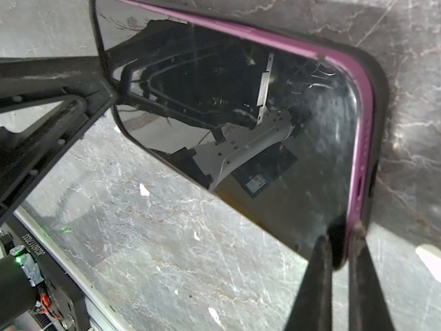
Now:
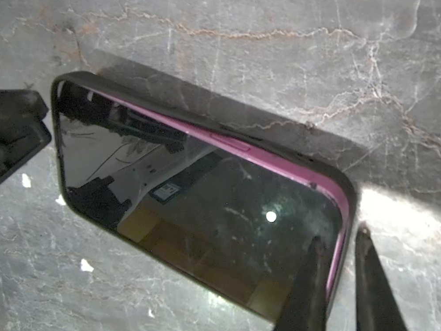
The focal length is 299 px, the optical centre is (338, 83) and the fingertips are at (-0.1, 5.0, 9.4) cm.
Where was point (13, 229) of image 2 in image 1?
[93, 160]
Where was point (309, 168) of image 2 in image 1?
[318, 44]
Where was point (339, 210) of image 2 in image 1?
[355, 86]
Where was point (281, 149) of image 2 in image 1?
[286, 30]
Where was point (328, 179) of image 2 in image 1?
[341, 53]
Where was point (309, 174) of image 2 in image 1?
[317, 48]
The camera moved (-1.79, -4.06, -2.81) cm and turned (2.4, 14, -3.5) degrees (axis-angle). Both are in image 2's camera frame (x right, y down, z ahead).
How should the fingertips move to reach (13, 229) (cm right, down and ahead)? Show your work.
Same point in image 1: (93, 160)
Lens distortion: small
Corrected for the turn = (93, 160) rotated by (-2.4, -14, 3.5) degrees = (-75, 176)
Disparity in x = -75 - 13 = -88 px
Pixels from centre = -75 - 338 = -413 px
Depth = (focal length · move right - pixels from centre · move ahead) / disparity = (299 · (-1.79) - (-413) · (-2.81)) / (-88) = (-535.21 - 1160.53) / (-88) = -1695.74 / (-88) = 19.3 cm
Right of the camera ≈ -21.1 cm
Down from the camera ≈ 8.9 cm
Offset = (right, down, depth) - fingertips = (-21.1, 8.9, 19.3) - (-0.1, 5.0, 9.4) = (-21.0, 3.9, 9.9) cm
Would the fingertips close on that exact spot? no
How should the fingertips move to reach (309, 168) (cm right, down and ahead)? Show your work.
Same point in image 1: (318, 44)
Lens distortion: small
Corrected for the turn = (318, 44) rotated by (-2.4, -14, 3.5) degrees = (244, 52)
Disparity in y = 52 - 168 = -116 px
Pixels from centre = 52 - 83 = -31 px
Depth = (focal length · move down - pixels from centre · move ahead) / disparity = (299 · (-4.06) - (-31) · (-2.81)) / (-116) = (-1213.94 - 87.11) / (-116) = -1301.05 / (-116) = 11.2 cm
Right of the camera ≈ -1.1 cm
Down from the camera ≈ 3.0 cm
Offset = (right, down, depth) - fingertips = (-1.1, 3.0, 11.2) - (-0.1, 5.0, 9.4) = (-1.0, -2.0, 1.8) cm
Would the fingertips close on that exact spot? no
